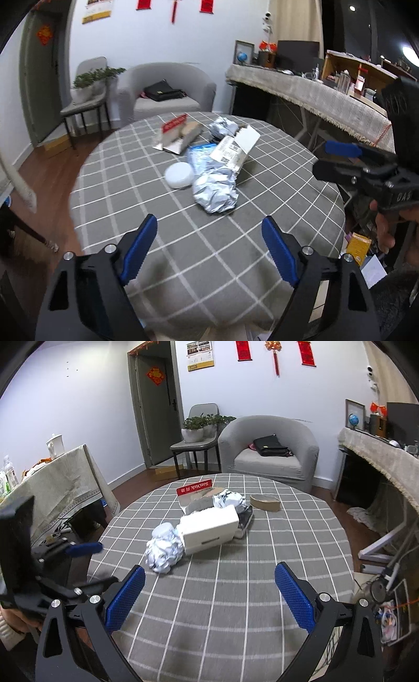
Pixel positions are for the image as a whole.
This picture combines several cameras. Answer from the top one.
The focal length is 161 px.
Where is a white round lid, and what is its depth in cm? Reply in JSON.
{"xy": [179, 175], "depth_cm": 20.5}
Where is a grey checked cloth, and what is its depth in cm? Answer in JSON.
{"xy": [147, 168], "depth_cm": 23.3}
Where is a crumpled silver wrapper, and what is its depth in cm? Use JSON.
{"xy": [215, 193], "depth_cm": 16.9}
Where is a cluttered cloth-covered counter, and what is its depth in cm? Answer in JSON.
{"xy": [314, 92], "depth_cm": 67.3}
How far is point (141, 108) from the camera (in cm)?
95.7
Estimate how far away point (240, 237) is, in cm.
16.0
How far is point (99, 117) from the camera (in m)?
1.020
